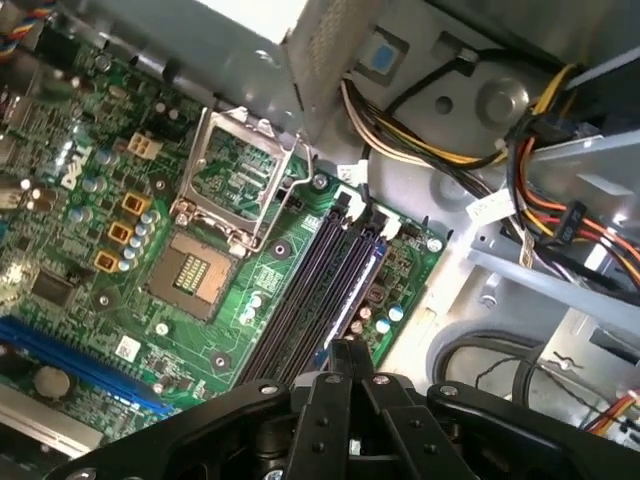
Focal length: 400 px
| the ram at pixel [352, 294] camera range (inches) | 7.8 |
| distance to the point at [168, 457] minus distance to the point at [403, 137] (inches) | -5.0 |
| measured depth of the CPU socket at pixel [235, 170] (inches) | 8.5 |
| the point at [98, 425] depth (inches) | 9.2 |
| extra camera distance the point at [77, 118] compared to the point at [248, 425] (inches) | 4.3 |
